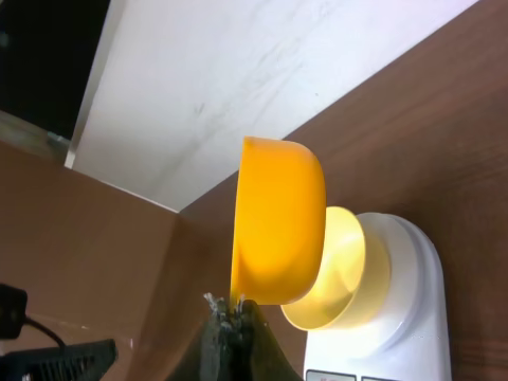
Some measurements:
Which side edge of the image is the pale yellow bowl located at (351, 245) close to, right or left?
Right.
Which way should the white scale located at (394, 349) slide to get farther from the centre of the photo, left or right?
Right.
